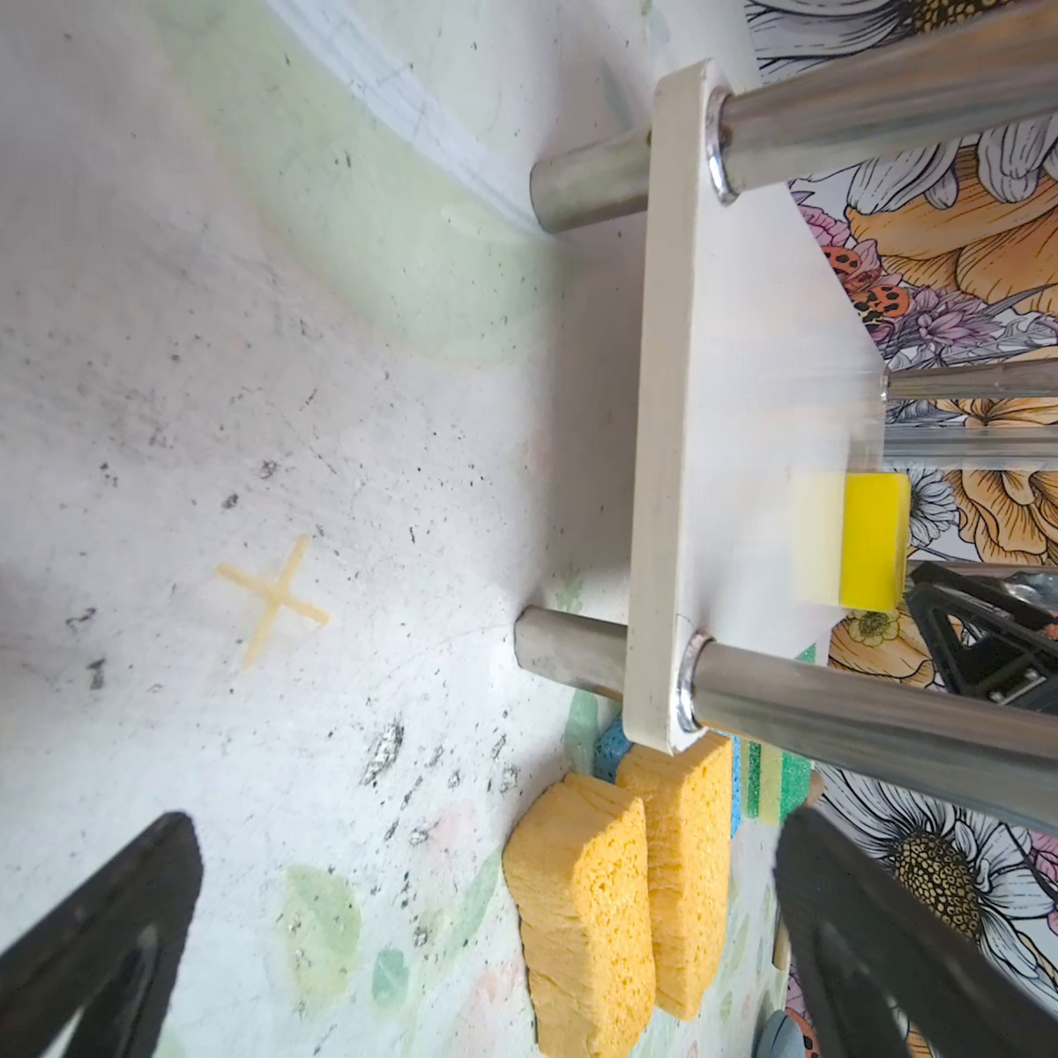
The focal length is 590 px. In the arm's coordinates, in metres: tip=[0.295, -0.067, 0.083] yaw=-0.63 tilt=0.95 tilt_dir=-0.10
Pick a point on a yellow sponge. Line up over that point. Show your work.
Yellow sponge: at (575, 861)
Spot straight below the gripper: (246, 729)
Offset right in the image ≈ 0.104 m
Offset up in the image ≈ -0.070 m
Image right, in the arm's axes = (cos(yaw), sin(yaw)) = (cos(-0.63), sin(-0.63)) = (0.808, -0.589)
Image up, in the arm's axes = (-sin(yaw), cos(yaw)) = (0.589, 0.808)
Move = offset right × image right + offset up × image up = 0.104 × (0.808, -0.589) + (-0.070) × (0.589, 0.808) = (0.043, -0.118) m
Target = tip + move = (0.295, -0.067) + (0.043, -0.118) = (0.338, -0.185) m
Distance to move = √(0.043² + (-0.118)²) = 0.126 m
Already lined up (within 0.02 m)? 0.126 ≥ 0.02, so no
